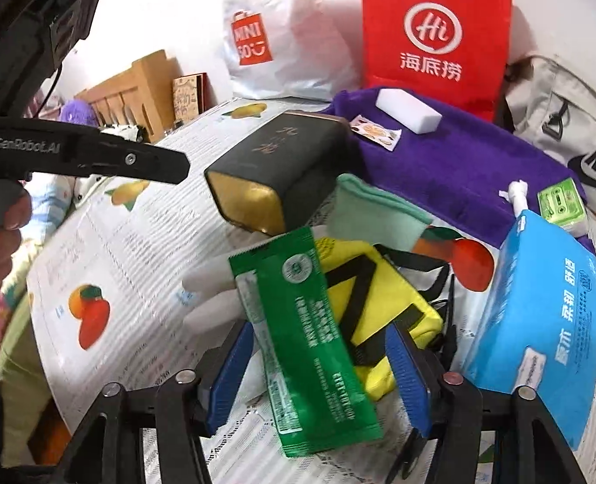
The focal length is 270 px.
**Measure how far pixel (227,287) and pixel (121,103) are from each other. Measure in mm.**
approx. 1299 mm

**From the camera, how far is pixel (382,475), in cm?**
approx. 10.2 cm

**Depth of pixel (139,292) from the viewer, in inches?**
approx. 8.1 in

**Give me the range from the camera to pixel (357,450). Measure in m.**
approx. 0.115 m

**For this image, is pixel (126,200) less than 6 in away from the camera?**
no

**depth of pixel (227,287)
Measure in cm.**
approx. 18.2 cm

